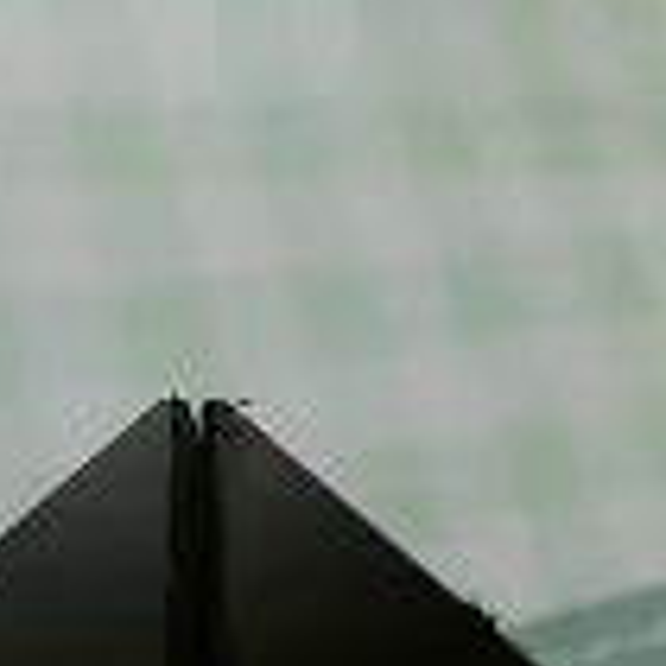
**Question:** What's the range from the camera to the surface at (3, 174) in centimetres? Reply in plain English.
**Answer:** Estimated at 53.4 cm.

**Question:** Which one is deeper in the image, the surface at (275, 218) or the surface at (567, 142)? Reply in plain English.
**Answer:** Probably the surface at (567, 142).

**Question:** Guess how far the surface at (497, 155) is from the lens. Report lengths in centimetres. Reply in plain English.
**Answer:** 67.4 cm or so.

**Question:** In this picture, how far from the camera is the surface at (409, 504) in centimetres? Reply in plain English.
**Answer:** That's 58.9 cm.

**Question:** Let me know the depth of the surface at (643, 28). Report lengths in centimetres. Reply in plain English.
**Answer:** Around 76.2 cm.

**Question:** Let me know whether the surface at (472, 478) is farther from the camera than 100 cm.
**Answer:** No

